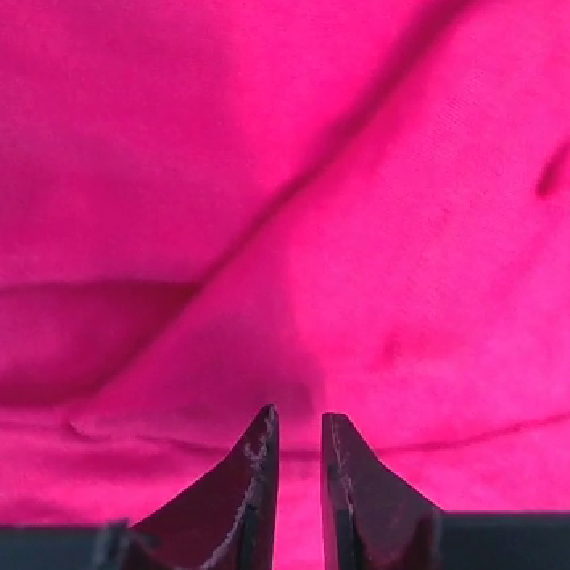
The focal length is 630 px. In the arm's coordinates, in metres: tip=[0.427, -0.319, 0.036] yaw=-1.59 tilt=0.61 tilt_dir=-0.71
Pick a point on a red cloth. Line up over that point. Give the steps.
Red cloth: at (474, 205)
Spot straight below the gripper: (291, 410)
Gap right in the picture ≈ 0.043 m
Gap up in the picture ≈ 0.049 m
Picture right, in the arm's axes = (cos(yaw), sin(yaw)) = (cos(-1.59), sin(-1.59)) = (-0.019, -1.000)
Picture up, in the arm's axes = (-sin(yaw), cos(yaw)) = (1.000, -0.019)
Move = gap right * picture right + gap up * picture up = 0.043 * (-0.019, -1.000) + 0.049 * (1.000, -0.019) = (0.048, -0.044) m
Target = tip + move = (0.427, -0.319) + (0.048, -0.044) = (0.475, -0.363) m
Length of the move = sqrt(0.048^2 + (-0.044)^2) = 0.065 m
Already lined up (within 0.02 m)? 0.065 >= 0.02, so no
